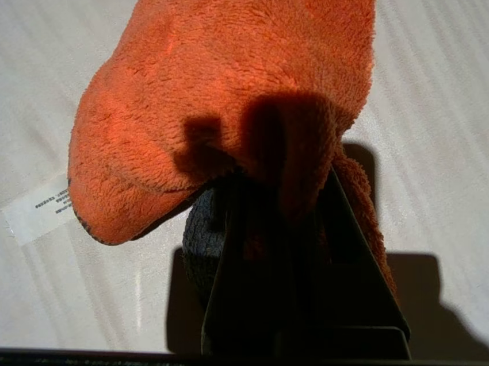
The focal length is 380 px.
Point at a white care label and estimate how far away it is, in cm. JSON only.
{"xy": [37, 213], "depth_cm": 17.5}
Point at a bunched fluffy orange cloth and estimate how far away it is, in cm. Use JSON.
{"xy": [227, 85], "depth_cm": 9.2}
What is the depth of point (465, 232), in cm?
16.8
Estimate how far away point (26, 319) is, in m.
0.172
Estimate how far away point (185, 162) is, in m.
0.105
